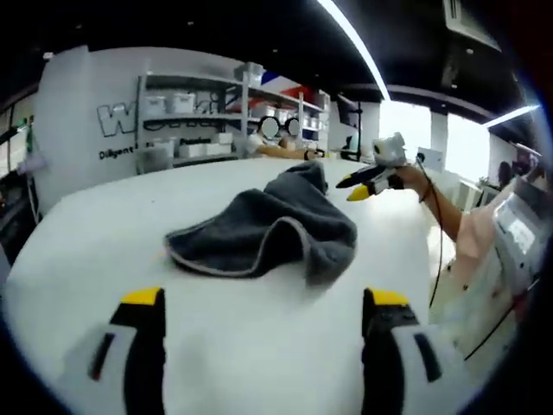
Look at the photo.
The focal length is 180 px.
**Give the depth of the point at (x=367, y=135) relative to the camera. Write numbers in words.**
five hundred seventeen centimetres

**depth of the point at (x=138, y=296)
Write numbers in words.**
eight centimetres

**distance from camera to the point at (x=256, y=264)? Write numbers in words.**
twenty-one centimetres

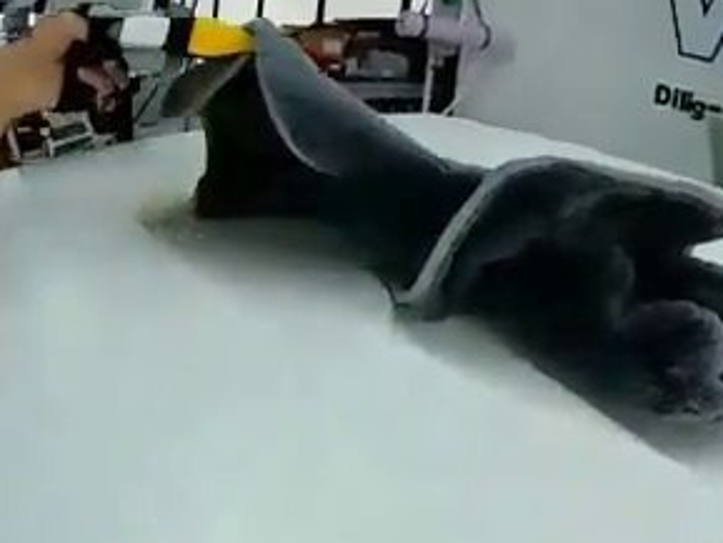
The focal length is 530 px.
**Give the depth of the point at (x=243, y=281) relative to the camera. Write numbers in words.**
thirty-three centimetres

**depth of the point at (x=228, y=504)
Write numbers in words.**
seventeen centimetres

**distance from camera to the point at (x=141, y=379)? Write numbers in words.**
twenty-three centimetres

